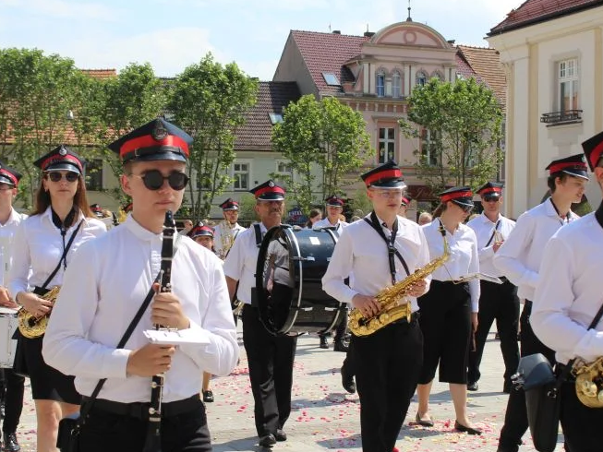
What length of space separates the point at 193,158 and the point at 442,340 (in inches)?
1711

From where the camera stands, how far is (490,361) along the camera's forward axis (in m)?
14.5

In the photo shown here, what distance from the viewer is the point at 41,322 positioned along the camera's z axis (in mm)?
6069

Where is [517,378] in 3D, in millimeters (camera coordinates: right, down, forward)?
(1017, 720, 4652)

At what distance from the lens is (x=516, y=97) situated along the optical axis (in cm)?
3595

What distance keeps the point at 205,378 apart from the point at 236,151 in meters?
47.5

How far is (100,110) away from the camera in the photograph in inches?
1995

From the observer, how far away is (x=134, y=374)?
3662mm

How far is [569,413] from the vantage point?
4.37 meters

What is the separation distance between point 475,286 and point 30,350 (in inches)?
215

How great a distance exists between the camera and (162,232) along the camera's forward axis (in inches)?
150

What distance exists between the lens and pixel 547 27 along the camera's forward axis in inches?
1354

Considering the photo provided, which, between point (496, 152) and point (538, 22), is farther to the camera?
point (496, 152)

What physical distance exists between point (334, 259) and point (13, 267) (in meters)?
2.27

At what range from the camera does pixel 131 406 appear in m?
3.78

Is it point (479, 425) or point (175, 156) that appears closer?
point (175, 156)

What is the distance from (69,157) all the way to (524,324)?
3847mm

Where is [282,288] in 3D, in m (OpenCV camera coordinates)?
(-0.18, 0.56, 8.86)

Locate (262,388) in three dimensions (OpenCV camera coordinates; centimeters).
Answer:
(-34, 144, 869)

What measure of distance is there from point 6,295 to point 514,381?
406 cm

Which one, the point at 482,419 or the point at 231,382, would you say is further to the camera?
the point at 231,382

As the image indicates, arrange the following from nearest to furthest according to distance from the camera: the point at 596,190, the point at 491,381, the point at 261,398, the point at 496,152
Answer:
the point at 261,398, the point at 491,381, the point at 596,190, the point at 496,152

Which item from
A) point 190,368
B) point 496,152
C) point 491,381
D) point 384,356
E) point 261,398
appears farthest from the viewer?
point 496,152
